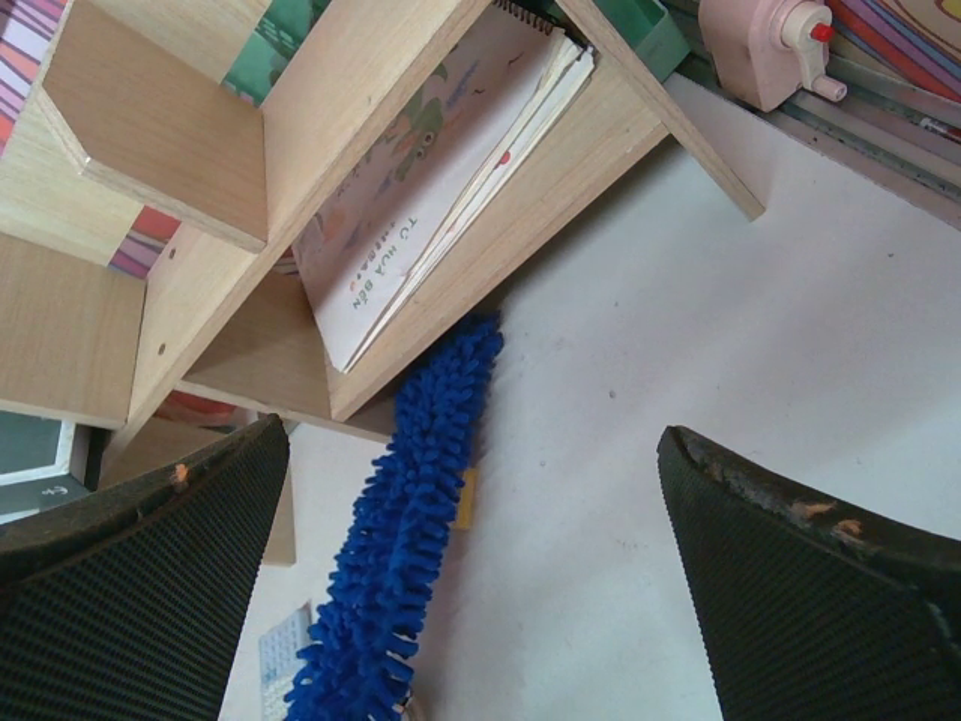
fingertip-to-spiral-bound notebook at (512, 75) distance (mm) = 311
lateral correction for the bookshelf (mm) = 131 left
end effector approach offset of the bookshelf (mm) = 231
